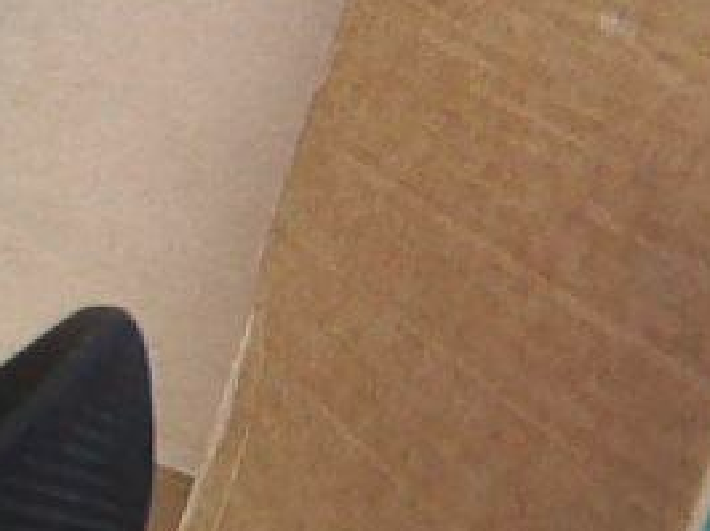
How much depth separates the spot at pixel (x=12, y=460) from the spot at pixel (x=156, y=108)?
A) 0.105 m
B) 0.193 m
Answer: B) 0.193 m
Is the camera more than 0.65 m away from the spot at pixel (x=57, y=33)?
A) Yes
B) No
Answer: B) No
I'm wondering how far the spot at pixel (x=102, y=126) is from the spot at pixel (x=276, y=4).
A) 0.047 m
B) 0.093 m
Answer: A) 0.047 m
